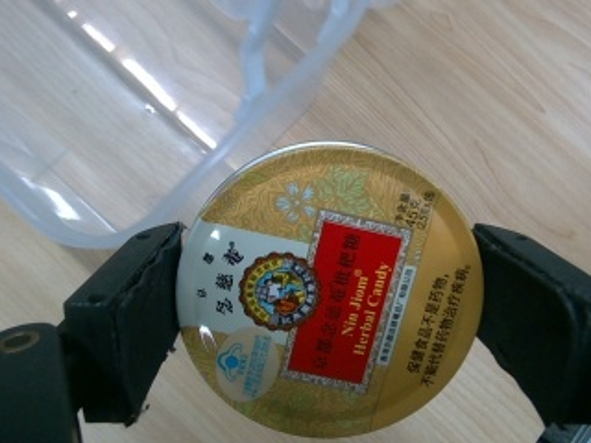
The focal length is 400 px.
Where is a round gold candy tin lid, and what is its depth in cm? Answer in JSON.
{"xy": [331, 272], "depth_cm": 8.4}
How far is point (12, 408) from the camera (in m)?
0.050
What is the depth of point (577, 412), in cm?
6.7
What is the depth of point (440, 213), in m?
0.083
